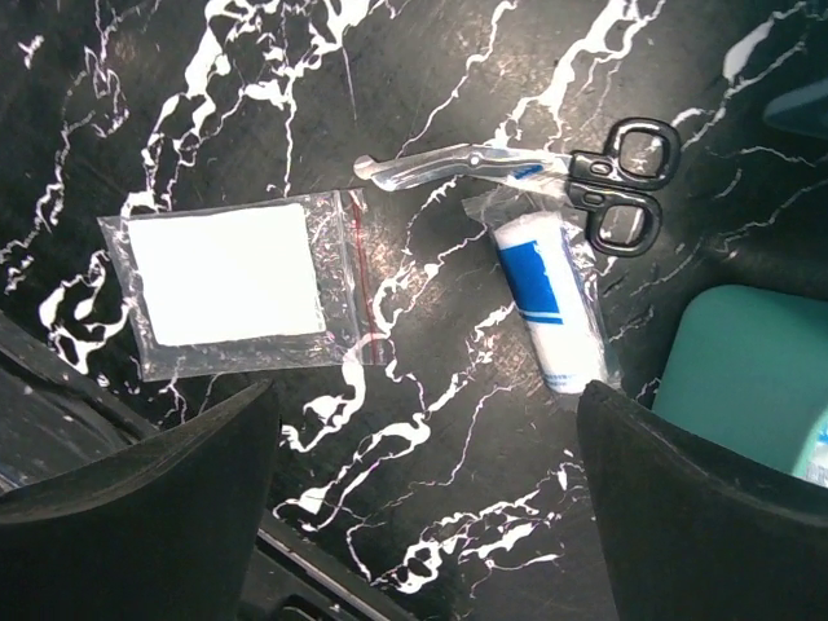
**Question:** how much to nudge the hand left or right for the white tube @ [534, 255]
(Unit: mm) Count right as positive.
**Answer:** 46

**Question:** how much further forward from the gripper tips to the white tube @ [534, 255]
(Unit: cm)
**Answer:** 9.4

